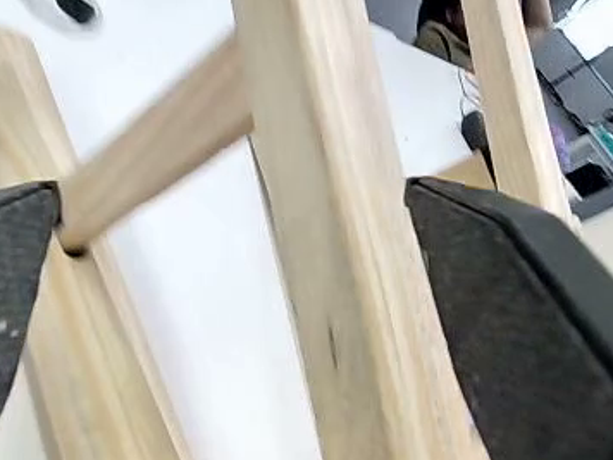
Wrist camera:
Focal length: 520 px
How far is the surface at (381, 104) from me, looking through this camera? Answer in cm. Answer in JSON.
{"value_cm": 11.5}
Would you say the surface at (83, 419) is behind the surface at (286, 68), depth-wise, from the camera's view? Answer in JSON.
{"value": true}
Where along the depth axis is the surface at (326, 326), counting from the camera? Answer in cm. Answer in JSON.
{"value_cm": 10.6}
